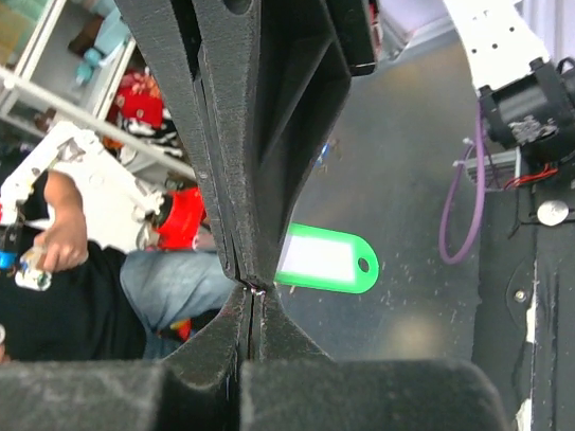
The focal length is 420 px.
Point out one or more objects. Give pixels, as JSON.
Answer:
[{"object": "green key tag", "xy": [323, 257]}]

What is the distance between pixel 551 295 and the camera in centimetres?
44.5

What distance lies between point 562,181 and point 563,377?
21.2 cm

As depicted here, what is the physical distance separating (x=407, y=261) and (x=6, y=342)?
88.1 centimetres

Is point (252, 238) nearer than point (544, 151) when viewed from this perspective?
Yes

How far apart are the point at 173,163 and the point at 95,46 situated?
0.679 m

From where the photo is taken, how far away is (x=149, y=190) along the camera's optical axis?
946 millimetres

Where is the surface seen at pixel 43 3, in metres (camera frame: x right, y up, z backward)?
(-1.024, 0.890, -1.730)

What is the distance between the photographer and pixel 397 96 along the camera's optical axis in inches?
28.36

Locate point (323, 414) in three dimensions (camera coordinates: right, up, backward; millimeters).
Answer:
(3, -15, -31)

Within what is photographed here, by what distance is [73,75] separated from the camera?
209.4cm

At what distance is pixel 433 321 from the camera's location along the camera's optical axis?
0.524 meters

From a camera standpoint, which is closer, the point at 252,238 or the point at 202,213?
the point at 252,238

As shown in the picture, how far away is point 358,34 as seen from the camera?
133 mm

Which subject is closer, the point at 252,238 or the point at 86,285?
the point at 252,238

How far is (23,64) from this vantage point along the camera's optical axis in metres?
1.606

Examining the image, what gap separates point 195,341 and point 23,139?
2523 millimetres

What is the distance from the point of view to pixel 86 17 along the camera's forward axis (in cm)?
213.6
